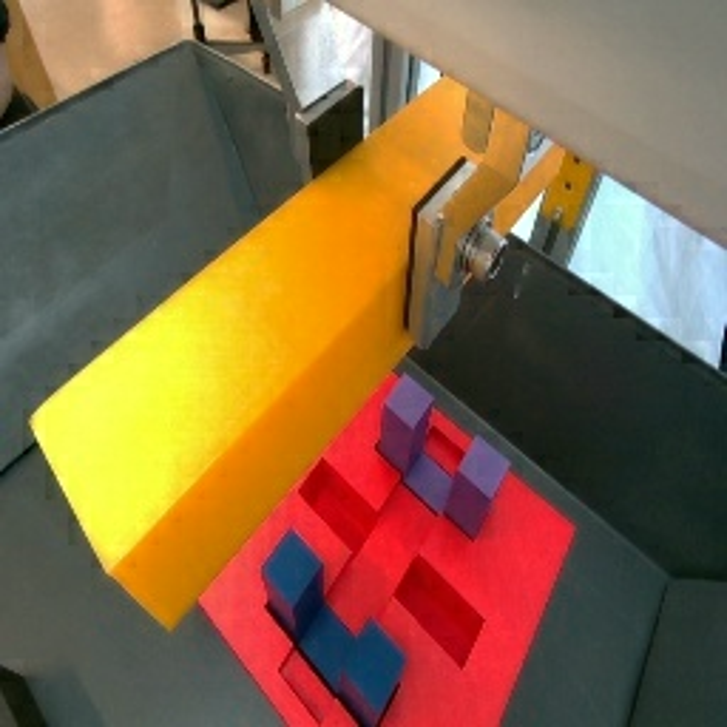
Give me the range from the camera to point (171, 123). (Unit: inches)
Around 21.3 inches.

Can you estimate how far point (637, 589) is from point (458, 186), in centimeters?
Around 41.7 centimeters, point to point.

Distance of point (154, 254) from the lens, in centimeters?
Approximately 52.3 centimeters.

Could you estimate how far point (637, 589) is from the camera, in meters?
Approximately 0.401 meters.

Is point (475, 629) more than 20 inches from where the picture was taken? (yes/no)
No

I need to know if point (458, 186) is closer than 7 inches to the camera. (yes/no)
Yes

